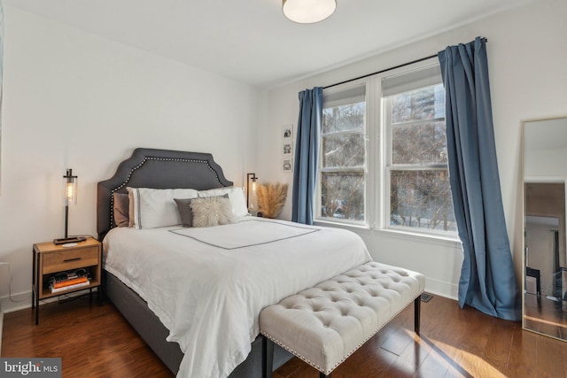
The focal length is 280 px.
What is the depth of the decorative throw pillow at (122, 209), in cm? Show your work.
Edge pixels: (121, 192), (121, 227)
Real size: about 34.7 cm
Apparent size = 227 - 192 = 35 px
Distance = focal length * real size / apparent size = 280 * 34.7 / 35 = 277.6 cm
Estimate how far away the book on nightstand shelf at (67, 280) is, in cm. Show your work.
Edge pixels: (48, 284), (89, 275)
Real size: about 35.8 cm
Apparent size = sqrt((89 - 48)^2 + (284 - 275)^2) = 42 px
Distance = focal length * real size / apparent size = 280 * 35.8 / 42 = 238.7 cm
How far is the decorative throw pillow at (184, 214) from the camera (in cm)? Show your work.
Edge pixels: (184, 198), (184, 226)
Real size: about 28.8 cm
Apparent size = 226 - 198 = 28 px
Distance = focal length * real size / apparent size = 280 * 28.8 / 28 = 288.0 cm
